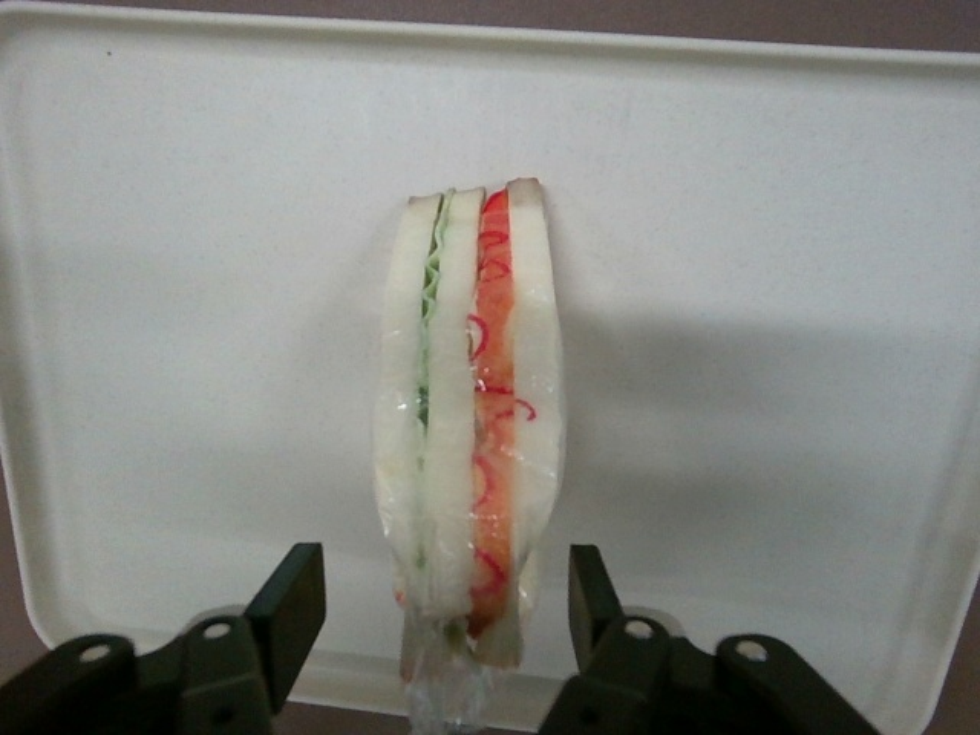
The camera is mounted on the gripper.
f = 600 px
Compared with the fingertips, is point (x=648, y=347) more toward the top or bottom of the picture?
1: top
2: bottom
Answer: 1
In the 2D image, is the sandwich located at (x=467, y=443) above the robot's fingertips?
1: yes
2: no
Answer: 1
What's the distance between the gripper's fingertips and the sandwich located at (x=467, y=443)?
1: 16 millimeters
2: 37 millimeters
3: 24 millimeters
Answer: 2
